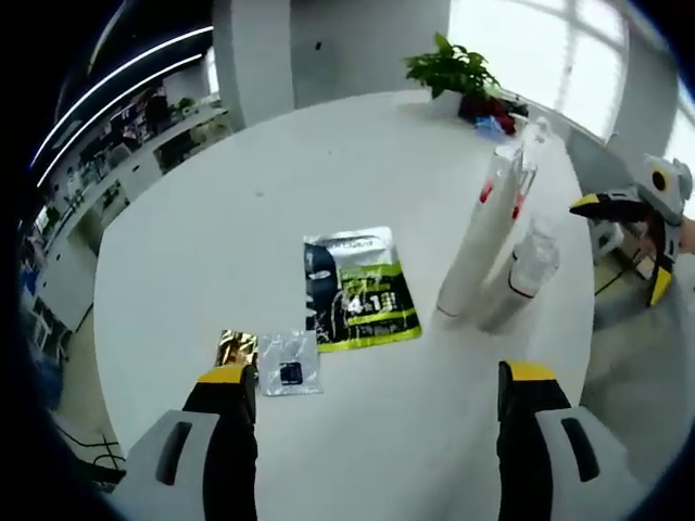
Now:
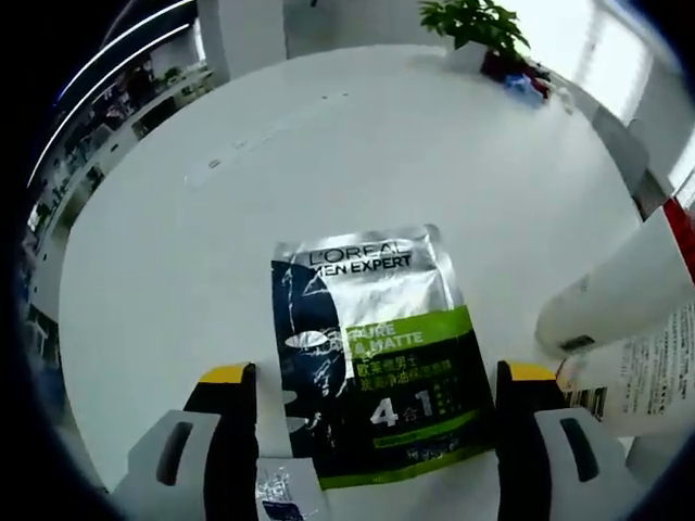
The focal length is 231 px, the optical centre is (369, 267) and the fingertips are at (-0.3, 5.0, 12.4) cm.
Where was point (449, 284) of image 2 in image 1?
[392, 254]
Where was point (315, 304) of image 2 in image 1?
[325, 259]
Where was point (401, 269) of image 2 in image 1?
[368, 247]
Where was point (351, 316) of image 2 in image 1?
[341, 264]
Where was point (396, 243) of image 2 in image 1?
[365, 237]
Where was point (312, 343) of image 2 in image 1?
[322, 276]
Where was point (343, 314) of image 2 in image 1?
[338, 263]
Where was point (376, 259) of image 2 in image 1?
[355, 243]
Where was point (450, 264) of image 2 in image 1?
[394, 245]
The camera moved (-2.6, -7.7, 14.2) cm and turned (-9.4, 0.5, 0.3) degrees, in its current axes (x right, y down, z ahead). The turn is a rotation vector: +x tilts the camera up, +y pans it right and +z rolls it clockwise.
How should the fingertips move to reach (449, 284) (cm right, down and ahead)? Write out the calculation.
In image 1: (392, 254)
Lens distortion: small
Corrected for the turn = (392, 254) rotated by (9.4, -0.5, -0.3) degrees = (390, 215)
Disparity in y = 215 - 284 = -69 px
Pixels from centre = 215 - 267 = -52 px
Depth = (focal length * move down - pixels from centre * move ahead) / disparity = (231 * (-7.7) - (-52) * 14.2) / (-69) = (-1778.7 - (-738.4)) / (-69) = -1040.3 / (-69) = 15.1 cm
Right of the camera ~ 5.4 cm
Down from the camera ~ 1.2 cm
Offset = (right, down, depth) - fingertips = (5.4, 1.2, 15.1) - (-0.3, 5.0, 12.4) = (5.7, -3.8, 2.7) cm
Would the fingertips close on that exact spot? no
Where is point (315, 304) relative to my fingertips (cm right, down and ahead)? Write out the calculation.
In image 1: (325, 259)
Lens distortion: small
Corrected for the turn = (325, 259) rotated by (9.4, -0.5, -0.3) degrees = (322, 221)
Disparity in y = 221 - 304 = -83 px
Pixels from centre = 221 - 267 = -46 px
Depth = (focal length * move down - pixels from centre * move ahead) / disparity = (231 * (-7.7) - (-46) * 14.2) / (-83) = (-1778.7 - (-653.2)) / (-83) = -1125.5 / (-83) = 13.6 cm
Right of the camera = (x - centre x) * depth / focal length = (315 - 369) * 13.6 / 231 = -3.2 cm
Down from the camera = (y - centre y) * depth / focal length = (304 - 267) * 13.6 / 231 = 2.2 cm
Offset = (right, down, depth) - fingertips = (-3.2, 2.2, 13.6) - (-0.3, 5.0, 12.4) = (-2.9, -2.8, 1.2) cm
Would the fingertips close on that exact spot? no
